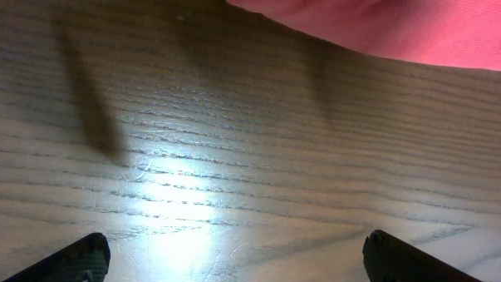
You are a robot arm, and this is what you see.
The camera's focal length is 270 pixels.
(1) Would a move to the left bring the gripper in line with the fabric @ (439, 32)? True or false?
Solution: false
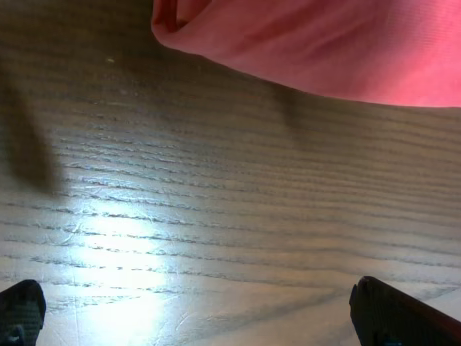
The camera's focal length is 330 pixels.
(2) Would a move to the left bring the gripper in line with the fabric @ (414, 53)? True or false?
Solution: false
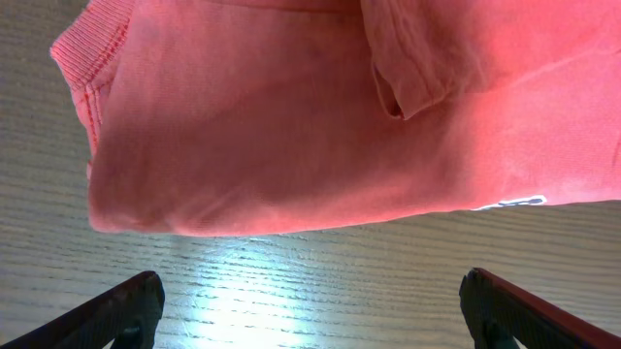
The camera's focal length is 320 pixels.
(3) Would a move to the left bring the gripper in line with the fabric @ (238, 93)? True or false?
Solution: true
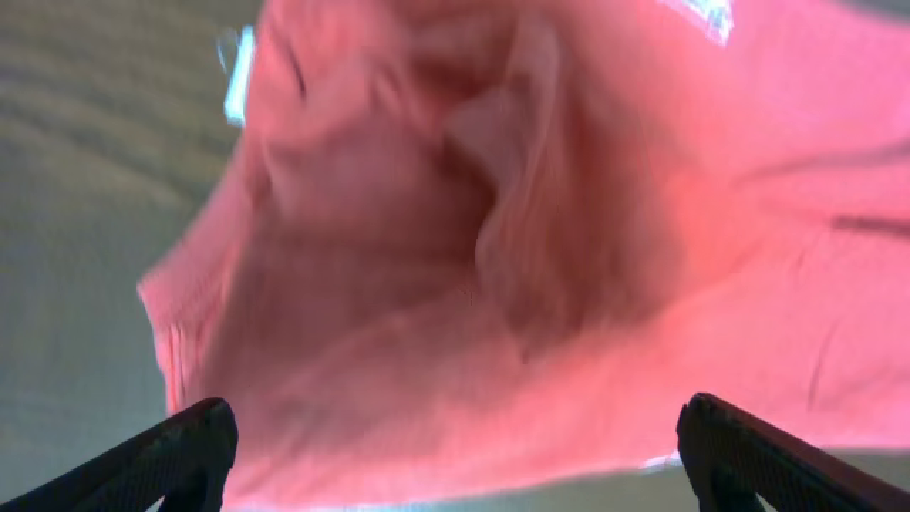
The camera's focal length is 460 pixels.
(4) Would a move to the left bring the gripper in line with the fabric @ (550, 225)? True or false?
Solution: false
